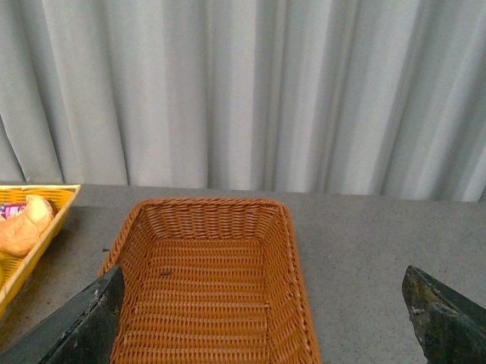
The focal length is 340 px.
### sideways + vertical offset from gripper axis to the brown basket @ column 216, row 323
[centimetres]
2.4 centimetres left and 26.5 centimetres down.

### Teleop check — nudging the hand 10 centimetres forward, would it still be short of the brown basket @ column 216, row 323?
yes

